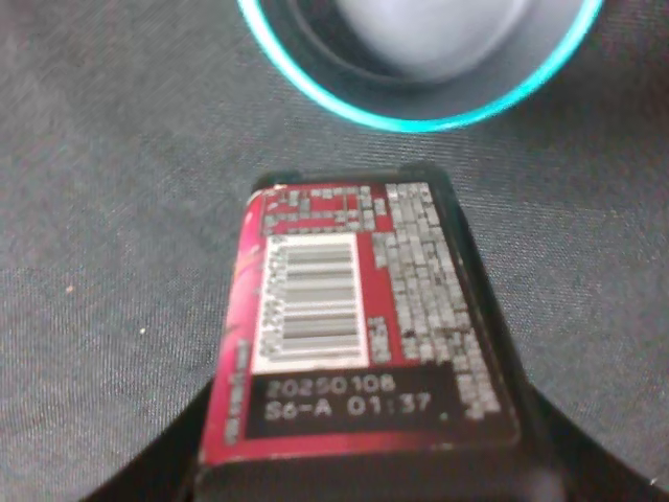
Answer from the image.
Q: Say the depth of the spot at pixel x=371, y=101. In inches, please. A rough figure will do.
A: About 9 inches.
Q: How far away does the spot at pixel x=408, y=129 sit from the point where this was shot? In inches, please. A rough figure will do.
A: About 9 inches.
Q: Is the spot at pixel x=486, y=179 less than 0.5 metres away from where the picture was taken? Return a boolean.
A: True
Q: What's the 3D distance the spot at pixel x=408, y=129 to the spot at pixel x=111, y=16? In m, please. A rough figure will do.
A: About 0.13 metres.
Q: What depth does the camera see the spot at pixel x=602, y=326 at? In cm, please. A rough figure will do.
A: About 31 centimetres.
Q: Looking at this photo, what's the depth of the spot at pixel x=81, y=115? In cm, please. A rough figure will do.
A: About 27 centimetres.
